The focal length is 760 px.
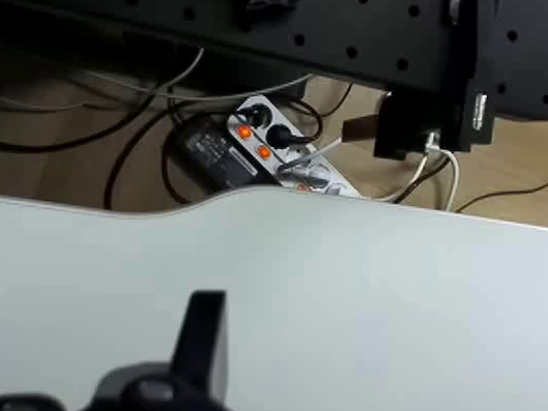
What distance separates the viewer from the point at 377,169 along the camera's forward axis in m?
1.28

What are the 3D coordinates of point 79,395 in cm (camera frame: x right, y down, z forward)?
(-11.2, 11.0, 43.6)

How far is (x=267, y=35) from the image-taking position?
0.42 m

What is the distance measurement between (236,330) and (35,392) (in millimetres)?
119

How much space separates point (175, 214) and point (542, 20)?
0.24 m

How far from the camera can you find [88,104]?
1182 millimetres

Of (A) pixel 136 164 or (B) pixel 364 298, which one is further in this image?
(A) pixel 136 164

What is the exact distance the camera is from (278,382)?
458 millimetres

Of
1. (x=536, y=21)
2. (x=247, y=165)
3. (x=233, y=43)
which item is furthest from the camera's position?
(x=247, y=165)

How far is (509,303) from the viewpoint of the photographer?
47.9 cm

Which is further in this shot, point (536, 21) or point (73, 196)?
point (73, 196)

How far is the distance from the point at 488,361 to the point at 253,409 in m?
0.15

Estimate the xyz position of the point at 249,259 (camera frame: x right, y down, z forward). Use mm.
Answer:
(-15, 32, 449)

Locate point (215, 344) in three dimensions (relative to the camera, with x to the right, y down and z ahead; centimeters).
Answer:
(-1.0, 2.4, 13.2)

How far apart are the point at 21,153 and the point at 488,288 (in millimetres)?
877

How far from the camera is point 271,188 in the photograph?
45.1cm

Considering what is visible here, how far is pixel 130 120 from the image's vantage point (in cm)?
118.8

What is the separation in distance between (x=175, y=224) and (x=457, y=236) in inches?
6.86

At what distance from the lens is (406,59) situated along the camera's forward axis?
1.436 ft

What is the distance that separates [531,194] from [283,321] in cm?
100.8

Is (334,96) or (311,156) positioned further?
(334,96)

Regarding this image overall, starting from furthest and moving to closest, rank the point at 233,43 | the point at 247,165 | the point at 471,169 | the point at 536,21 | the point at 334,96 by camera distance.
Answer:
the point at 471,169, the point at 334,96, the point at 247,165, the point at 536,21, the point at 233,43

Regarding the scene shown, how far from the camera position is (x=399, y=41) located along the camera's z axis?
43.7cm
